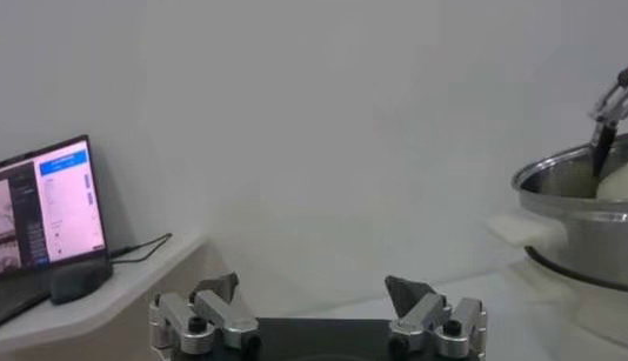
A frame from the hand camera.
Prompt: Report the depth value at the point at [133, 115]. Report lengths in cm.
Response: The camera's distance to the point at [133, 115] comes out to 74.7 centimeters.

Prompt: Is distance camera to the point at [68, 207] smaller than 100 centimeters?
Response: yes

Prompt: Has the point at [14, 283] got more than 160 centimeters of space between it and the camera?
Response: no

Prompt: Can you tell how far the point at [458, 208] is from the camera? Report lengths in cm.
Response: The point at [458, 208] is at a depth of 69.8 centimeters.

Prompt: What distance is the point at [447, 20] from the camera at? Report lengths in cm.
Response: Relative to the camera, the point at [447, 20] sits at a depth of 65.6 centimeters.

